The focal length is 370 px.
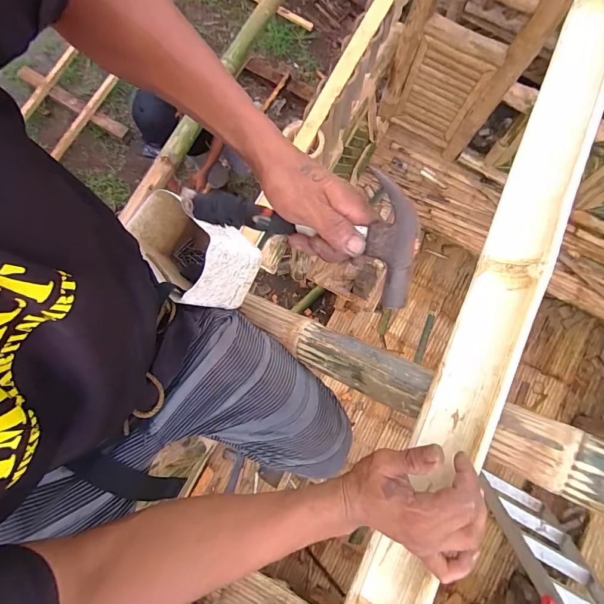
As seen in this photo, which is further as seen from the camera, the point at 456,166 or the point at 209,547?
the point at 456,166

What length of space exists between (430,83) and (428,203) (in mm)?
664

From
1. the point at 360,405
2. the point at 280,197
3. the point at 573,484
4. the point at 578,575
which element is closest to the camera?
the point at 280,197

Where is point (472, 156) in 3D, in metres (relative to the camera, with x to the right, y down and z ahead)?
(1.026, -0.876, 2.249)

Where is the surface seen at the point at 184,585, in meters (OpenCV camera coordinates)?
(-0.098, 0.238, 0.314)

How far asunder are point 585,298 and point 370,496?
96.54 inches

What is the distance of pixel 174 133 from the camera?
0.99 meters

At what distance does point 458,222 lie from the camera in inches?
89.03

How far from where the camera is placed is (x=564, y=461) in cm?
34.9

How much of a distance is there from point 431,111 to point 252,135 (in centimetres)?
211.1

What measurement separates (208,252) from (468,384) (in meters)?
0.35

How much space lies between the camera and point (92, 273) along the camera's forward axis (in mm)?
282

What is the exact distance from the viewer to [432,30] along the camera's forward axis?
1649 millimetres

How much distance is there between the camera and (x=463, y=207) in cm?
231.6

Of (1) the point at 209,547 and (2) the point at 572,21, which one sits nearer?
(1) the point at 209,547

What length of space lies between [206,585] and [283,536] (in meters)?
0.07

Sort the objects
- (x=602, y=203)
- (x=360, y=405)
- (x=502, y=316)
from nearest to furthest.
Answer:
(x=502, y=316) < (x=360, y=405) < (x=602, y=203)

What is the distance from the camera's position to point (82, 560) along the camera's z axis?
0.30 meters

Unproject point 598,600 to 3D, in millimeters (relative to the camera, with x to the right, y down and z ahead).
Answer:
(1318, 1326, 1668)

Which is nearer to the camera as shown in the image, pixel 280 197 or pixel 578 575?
pixel 280 197

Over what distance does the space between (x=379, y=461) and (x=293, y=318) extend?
29.6 cm

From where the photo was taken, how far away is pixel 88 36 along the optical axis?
0.31m

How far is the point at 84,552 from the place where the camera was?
307 mm
